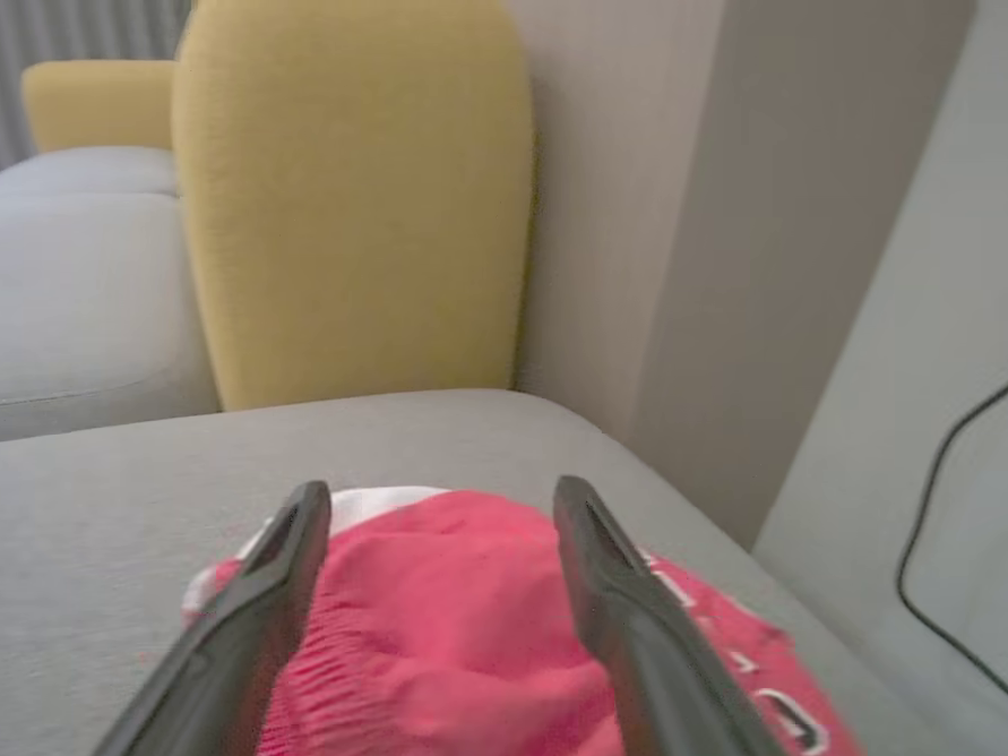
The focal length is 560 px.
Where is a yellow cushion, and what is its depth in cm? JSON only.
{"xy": [355, 117], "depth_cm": 41.9}
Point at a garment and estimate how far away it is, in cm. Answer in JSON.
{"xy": [440, 705], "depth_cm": 12.5}
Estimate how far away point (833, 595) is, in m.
0.568
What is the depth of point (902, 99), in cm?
41.0
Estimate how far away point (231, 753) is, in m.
0.065
